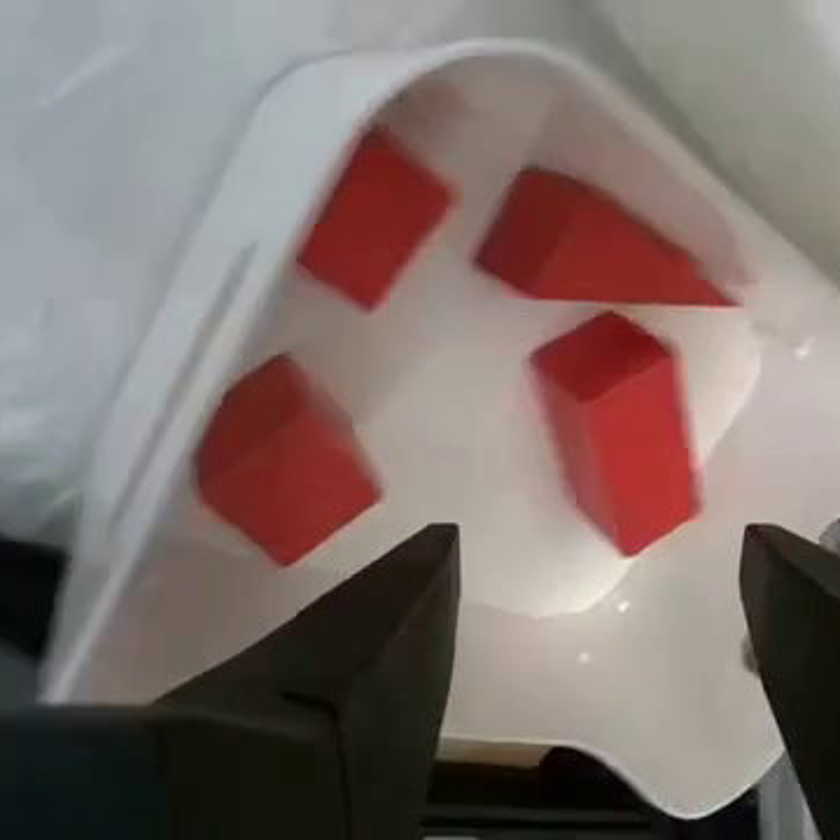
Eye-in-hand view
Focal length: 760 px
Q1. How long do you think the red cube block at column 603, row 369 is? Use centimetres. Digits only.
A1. 6.6

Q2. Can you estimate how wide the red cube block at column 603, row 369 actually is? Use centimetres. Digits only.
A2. 3.8

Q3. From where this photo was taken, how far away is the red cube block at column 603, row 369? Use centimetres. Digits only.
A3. 19.5

